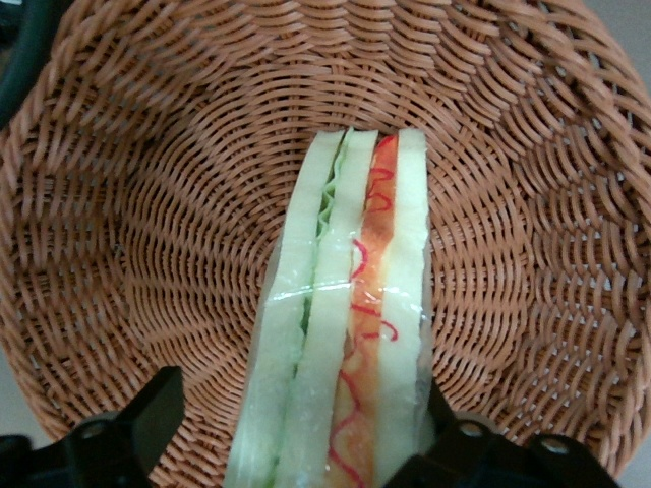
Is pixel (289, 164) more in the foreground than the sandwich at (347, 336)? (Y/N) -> N
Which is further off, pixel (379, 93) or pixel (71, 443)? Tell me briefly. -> I'd go with pixel (379, 93).
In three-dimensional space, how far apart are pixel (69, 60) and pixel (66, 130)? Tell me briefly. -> Around 35 mm.
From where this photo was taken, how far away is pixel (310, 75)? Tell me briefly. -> I'd estimate 186 mm.
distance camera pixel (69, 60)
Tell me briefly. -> Roughly 156 mm from the viewpoint.
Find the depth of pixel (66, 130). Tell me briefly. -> Estimated at 178 mm.
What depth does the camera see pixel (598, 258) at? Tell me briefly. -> It's roughly 160 mm from the lens.
